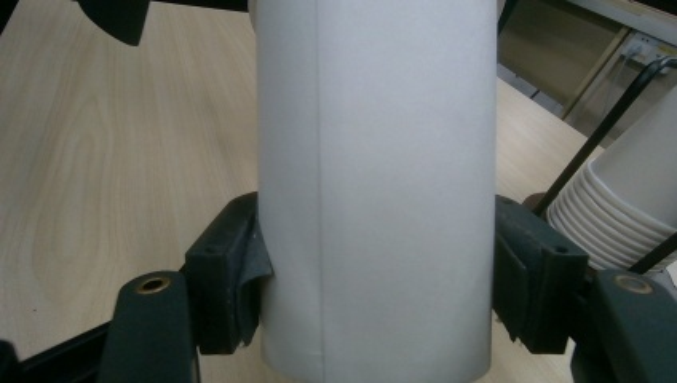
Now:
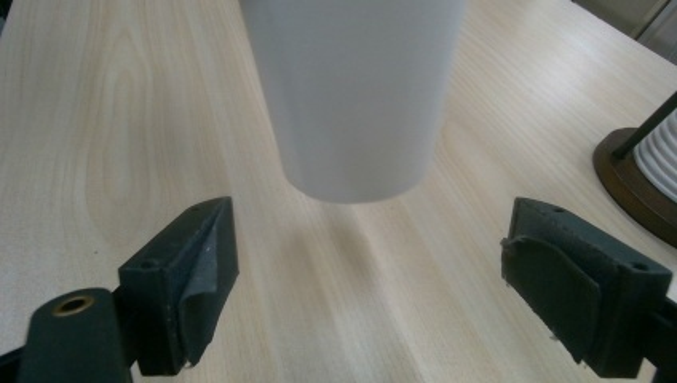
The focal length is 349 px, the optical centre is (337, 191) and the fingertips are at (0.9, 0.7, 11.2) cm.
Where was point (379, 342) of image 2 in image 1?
out of view
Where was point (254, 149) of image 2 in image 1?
[205, 209]
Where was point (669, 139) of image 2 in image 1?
[574, 199]
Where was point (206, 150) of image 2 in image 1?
[158, 210]
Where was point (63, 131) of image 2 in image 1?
[17, 191]
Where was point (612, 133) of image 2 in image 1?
[531, 196]
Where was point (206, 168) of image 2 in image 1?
[157, 227]
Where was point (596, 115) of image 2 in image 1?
[519, 180]
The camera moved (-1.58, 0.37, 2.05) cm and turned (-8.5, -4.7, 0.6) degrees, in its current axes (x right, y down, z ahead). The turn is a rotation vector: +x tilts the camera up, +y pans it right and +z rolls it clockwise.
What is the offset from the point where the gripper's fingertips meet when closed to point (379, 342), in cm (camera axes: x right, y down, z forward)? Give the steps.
In image 1: out of view, so can't triangulate
Depth by eye: about 13.2 cm
Right of the camera = (x - centre x) * depth / focal length = (379 - 337) * 13.2 / 349 = 1.6 cm
Down from the camera = (y - centre y) * depth / focal length = (342 - 191) * 13.2 / 349 = 5.7 cm
Offset = (right, down, depth) - fingertips = (1.6, 5.7, 13.2) - (0.9, 0.7, 11.2) = (0.7, 5.0, 2.0) cm
Between the fingers? no
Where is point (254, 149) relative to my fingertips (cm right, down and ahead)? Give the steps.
In image 1: (205, 209)
Lens distortion: small
Corrected for the turn = (205, 209) rotated by (8.5, 4.7, -0.6) degrees = (236, 158)
Disparity in x = 236 - 254 = -18 px
Pixels from centre = 236 - 337 = -101 px
Depth = (focal length * move right - pixels from centre * move ahead) / disparity = (349 * (-1.58) - (-101) * 2.05) / (-18) = (-551.42 - (-207.05)) / (-18) = -344.37 / (-18) = 19.1 cm
Right of the camera = (x - centre x) * depth / focal length = (254 - 337) * 19.1 / 349 = -4.5 cm
Down from the camera = (y - centre y) * depth / focal length = (149 - 191) * 19.1 / 349 = -2.3 cm
Offset = (right, down, depth) - fingertips = (-4.5, -2.3, 19.1) - (0.9, 0.7, 11.2) = (-5.4, -3.0, 7.9) cm
Between the fingers? no
